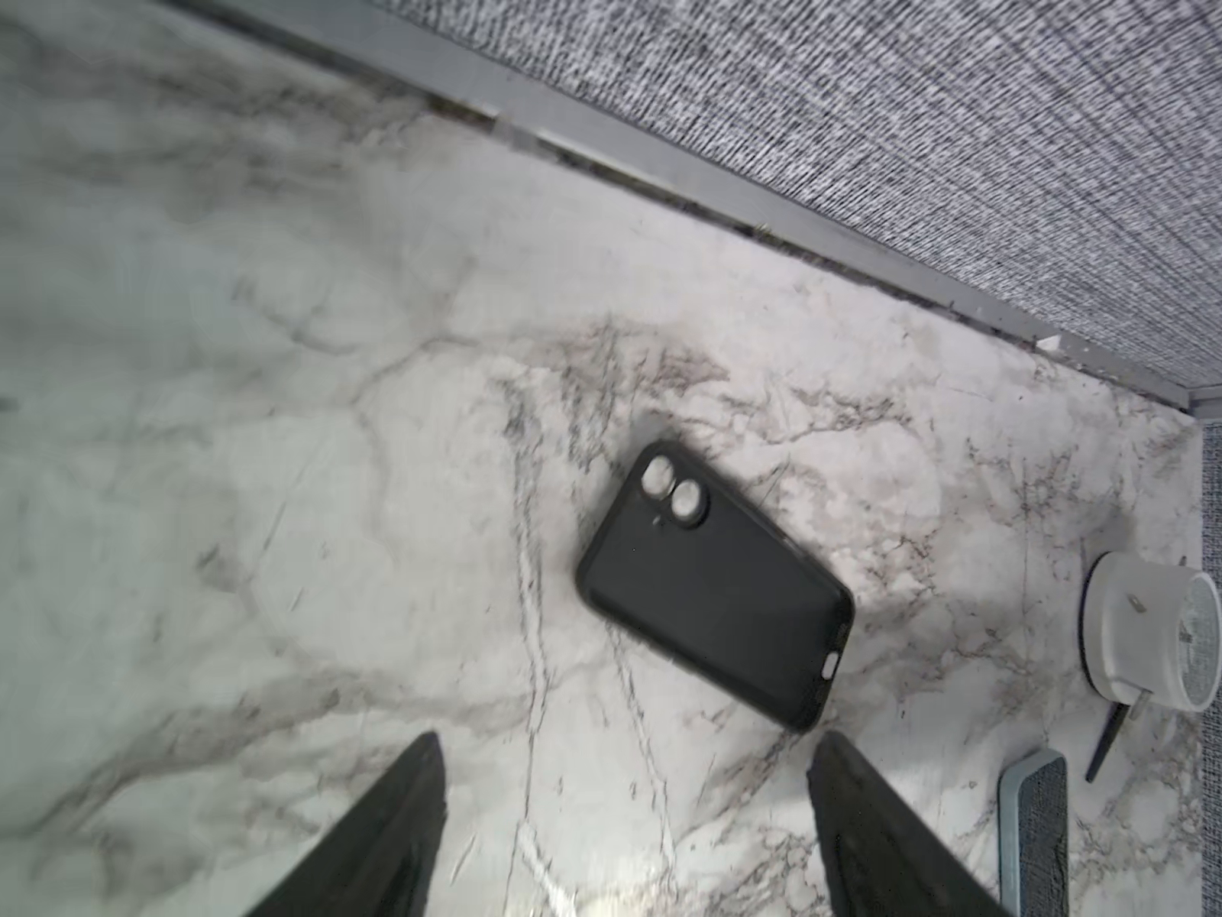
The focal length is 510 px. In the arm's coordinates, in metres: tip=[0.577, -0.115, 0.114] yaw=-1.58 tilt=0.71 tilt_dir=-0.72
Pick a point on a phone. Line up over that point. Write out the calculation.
Phone: at (693, 571)
Where the gripper would land: (476, 637)
Error right in the image ≈ 0.092 m
Error up in the image ≈ 0.017 m
Image right, in the arm's axes = (cos(yaw), sin(yaw)) = (cos(-1.58), sin(-1.58)) = (-0.009, -1.000)
Image up, in the arm's axes = (-sin(yaw), cos(yaw)) = (1.000, -0.009)
Move = error right · image right + error up · image up = 0.092 · (-0.009, -1.000) + 0.017 · (1.000, -0.009) = (0.016, -0.092) m
Target = tip + move = (0.577, -0.115) + (0.016, -0.092) = (0.593, -0.207) m
Distance to move = √(0.016² + (-0.092)²) = 0.093 m
Lined up to begin with (within 0.02 m)? 0.093 ≥ 0.02, so no
